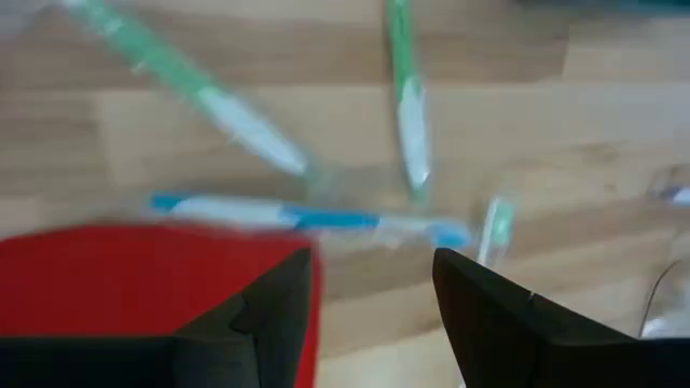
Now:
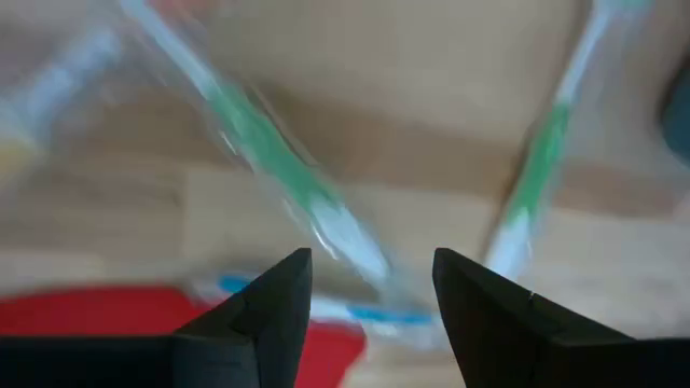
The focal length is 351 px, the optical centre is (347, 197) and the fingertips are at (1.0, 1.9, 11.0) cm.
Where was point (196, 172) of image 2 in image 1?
[105, 98]
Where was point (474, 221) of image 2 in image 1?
[375, 108]
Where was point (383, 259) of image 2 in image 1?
[303, 157]
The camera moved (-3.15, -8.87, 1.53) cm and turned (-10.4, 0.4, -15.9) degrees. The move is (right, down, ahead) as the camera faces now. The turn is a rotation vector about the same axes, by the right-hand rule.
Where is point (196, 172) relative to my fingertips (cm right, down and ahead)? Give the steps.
In image 1: (105, 98)
Lens distortion: small
With the camera's turn undone = (105, 98) rotated by (10.4, -0.4, 15.9) degrees = (128, -47)
Disparity in y = -47 − 172 = -219 px
Pixels from centre = -47 − 197 = -244 px
Depth = (focal length × move down − pixels from centre × move ahead) / disparity = (351 × (-8.87) − (-244) × 1.53) / (-219) = (-3113.37 − (-373.32)) / (-219) = -2740.05 / (-219) = 12.5 cm
Right of the camera = (x − centre x) × depth / focal length = (196 − 347) × 12.5 / 351 = -5.4 cm
Down from the camera = (y − centre y) × depth / focal length = (172 − 197) × 12.5 / 351 = -0.9 cm
Offset = (right, down, depth) − fingertips = (-5.4, -0.9, 12.5) − (1.0, 1.9, 11.0) = (-6.4, -2.8, 1.5) cm
Between the fingers? no
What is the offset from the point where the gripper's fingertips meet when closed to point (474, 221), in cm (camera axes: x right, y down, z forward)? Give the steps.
In image 1: (375, 108)
Lens distortion: small
With the camera's turn undone = (375, 108) rotated by (10.4, -0.4, 15.9) degrees = (408, 49)
Disparity in y = 49 − 221 = -172 px
Pixels from centre = 49 − 197 = -148 px
Depth = (focal length × move down − pixels from centre × move ahead) / disparity = (351 × (-8.87) − (-148) × 1.53) / (-172) = (-3113.37 − (-226.44)) / (-172) = -2886.93 / (-172) = 16.8 cm
Right of the camera = (x − centre x) × depth / focal length = (474 − 347) × 16.8 / 351 = 6.1 cm
Down from the camera = (y − centre y) × depth / focal length = (221 − 197) × 16.8 / 351 = 1.1 cm
Offset = (right, down, depth) − fingertips = (6.1, 1.1, 16.8) − (1.0, 1.9, 11.0) = (5.1, -0.8, 5.8) cm
Between the fingers? no
